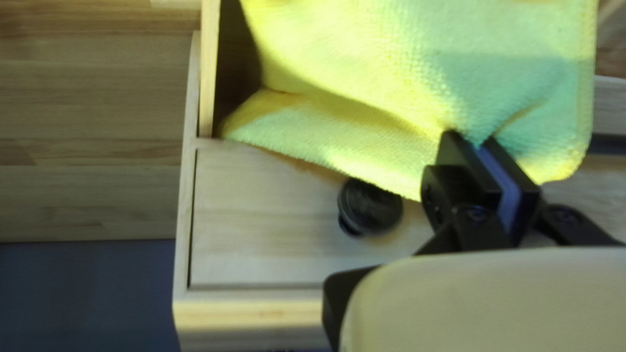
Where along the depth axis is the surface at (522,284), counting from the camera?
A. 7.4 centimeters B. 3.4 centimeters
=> A. 7.4 centimeters
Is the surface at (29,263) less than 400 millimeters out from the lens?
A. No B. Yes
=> A. No
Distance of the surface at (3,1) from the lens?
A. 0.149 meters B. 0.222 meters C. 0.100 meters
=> B. 0.222 meters
